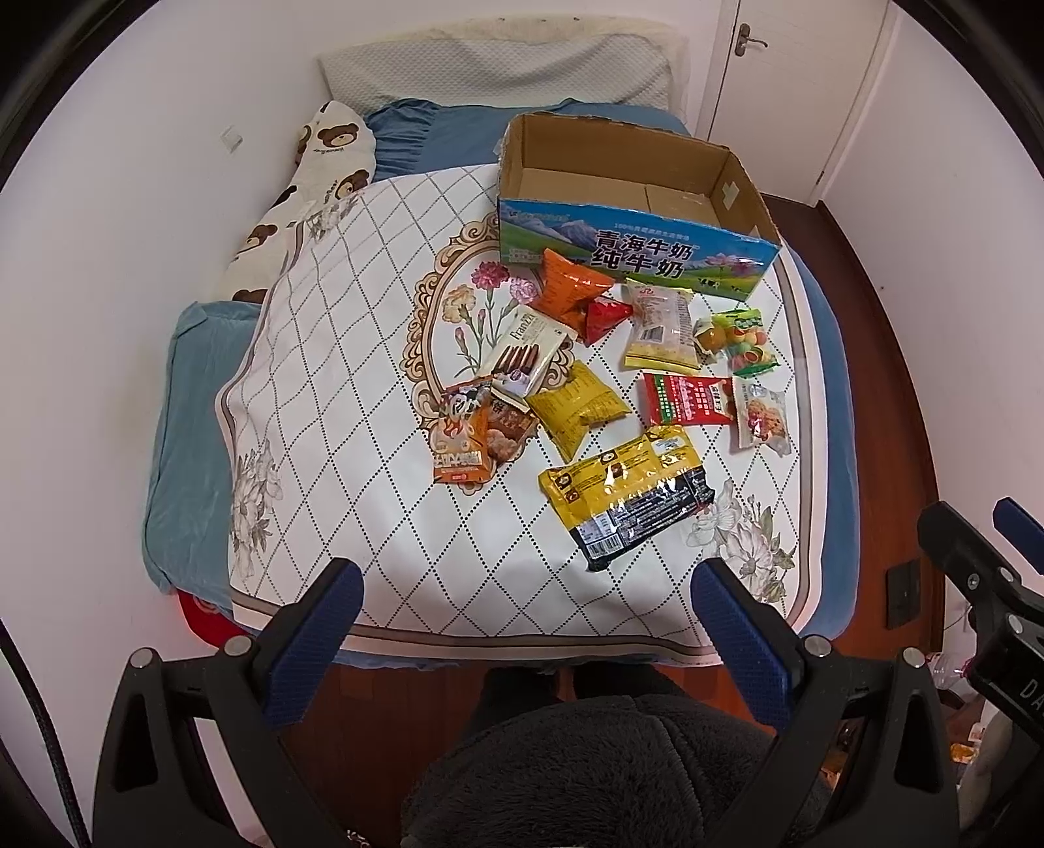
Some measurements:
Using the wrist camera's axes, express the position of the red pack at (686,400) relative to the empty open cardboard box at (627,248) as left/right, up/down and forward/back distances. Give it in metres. 0.094 m to the right / 0.268 m down / 0.010 m forward
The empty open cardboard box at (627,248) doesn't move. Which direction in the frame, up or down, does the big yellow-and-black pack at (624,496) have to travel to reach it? Up
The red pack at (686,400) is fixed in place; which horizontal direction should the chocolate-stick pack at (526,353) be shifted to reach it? Right
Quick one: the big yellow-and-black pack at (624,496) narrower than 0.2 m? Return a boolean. True
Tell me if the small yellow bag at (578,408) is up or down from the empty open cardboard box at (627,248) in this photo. Down
